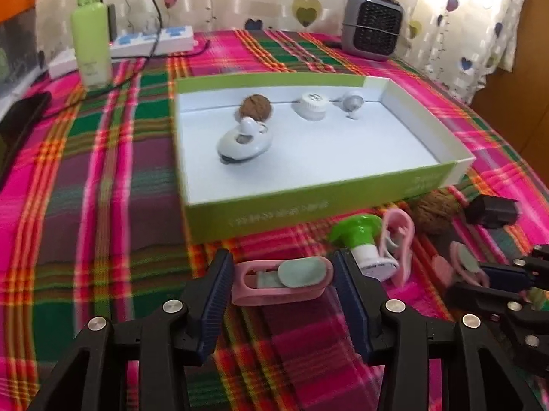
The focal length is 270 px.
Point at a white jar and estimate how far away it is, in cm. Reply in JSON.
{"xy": [310, 105], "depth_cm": 23.5}
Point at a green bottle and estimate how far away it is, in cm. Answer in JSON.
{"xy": [90, 29], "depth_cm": 19.8}
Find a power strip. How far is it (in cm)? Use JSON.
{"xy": [150, 42], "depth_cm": 31.5}
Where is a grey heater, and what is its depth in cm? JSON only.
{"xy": [372, 25], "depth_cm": 38.8}
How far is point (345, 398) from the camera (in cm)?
9.6
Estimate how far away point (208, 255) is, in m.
0.14
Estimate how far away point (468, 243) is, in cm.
17.3
